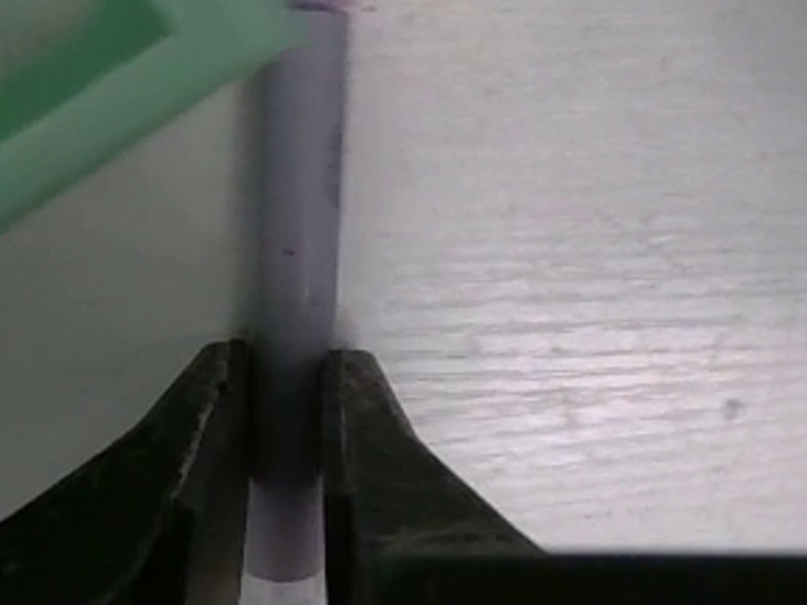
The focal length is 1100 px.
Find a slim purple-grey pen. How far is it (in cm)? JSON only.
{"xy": [304, 85], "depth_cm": 13.8}
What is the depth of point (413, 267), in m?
0.15
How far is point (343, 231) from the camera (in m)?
0.15
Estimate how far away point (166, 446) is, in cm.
10.5
